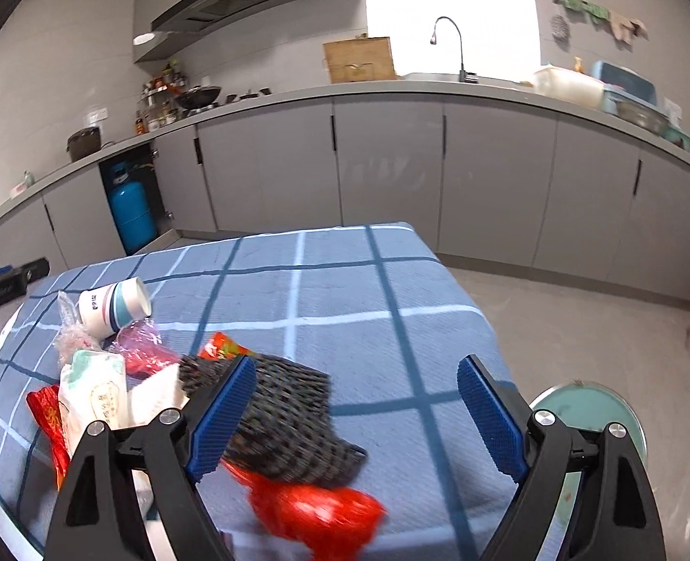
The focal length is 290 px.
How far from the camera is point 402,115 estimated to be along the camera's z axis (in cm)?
93.2

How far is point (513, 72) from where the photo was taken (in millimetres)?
1040

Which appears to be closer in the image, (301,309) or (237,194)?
(301,309)

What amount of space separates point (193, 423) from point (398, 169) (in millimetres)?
1126

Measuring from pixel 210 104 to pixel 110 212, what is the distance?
35.72 inches

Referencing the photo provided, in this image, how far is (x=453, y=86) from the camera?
0.792 meters

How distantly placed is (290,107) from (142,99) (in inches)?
64.78

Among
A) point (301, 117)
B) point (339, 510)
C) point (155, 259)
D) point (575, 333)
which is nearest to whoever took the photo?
point (339, 510)

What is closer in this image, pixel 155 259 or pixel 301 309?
pixel 301 309

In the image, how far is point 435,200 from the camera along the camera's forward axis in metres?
1.075

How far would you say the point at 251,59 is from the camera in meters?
1.467

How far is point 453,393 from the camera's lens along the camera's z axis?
207 mm

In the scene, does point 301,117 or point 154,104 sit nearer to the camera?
point 301,117

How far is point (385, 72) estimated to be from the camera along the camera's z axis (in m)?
1.185

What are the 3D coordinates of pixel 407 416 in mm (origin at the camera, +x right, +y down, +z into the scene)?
(46, 101, 197)

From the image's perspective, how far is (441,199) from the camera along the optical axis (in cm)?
106.3

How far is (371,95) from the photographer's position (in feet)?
3.036

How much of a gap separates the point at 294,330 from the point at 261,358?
3.39 inches

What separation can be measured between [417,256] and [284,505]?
0.337 m

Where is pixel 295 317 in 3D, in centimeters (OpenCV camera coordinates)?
(-5.2, 3.8, 30.0)

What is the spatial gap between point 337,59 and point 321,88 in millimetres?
443

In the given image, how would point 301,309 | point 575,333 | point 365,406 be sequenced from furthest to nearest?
point 575,333 → point 301,309 → point 365,406

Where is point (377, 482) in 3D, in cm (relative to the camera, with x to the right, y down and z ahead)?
(2.0, 13.1, 15.6)
